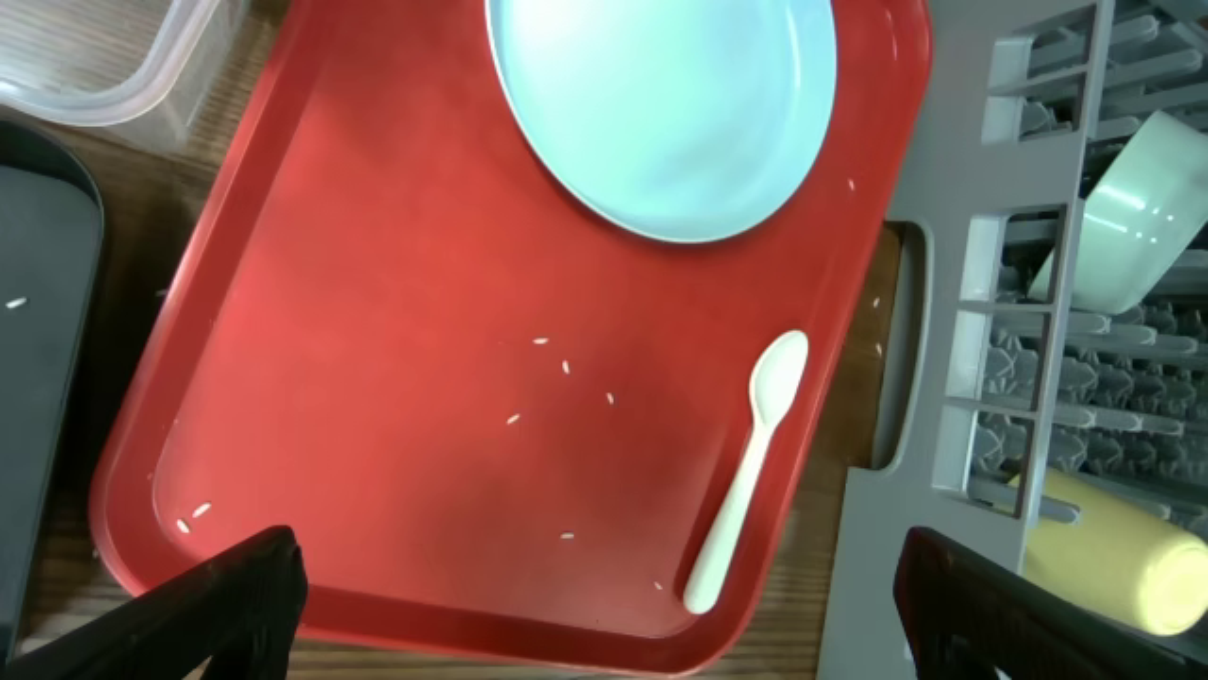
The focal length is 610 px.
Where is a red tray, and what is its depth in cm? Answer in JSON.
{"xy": [397, 254], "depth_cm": 24.8}
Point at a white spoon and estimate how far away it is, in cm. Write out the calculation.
Location: (778, 371)
Edge pixels: (691, 610), (793, 331)
Size in the image = √((793 - 691)² + (610 - 331)²) = 297 px
Physical size ≈ 15.7 cm
Depth = focal length · physical size / size in the image = 610 · 15.7 / 297 = 32.2 cm
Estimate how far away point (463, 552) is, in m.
0.27
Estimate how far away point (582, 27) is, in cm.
27.2
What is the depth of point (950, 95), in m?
0.35
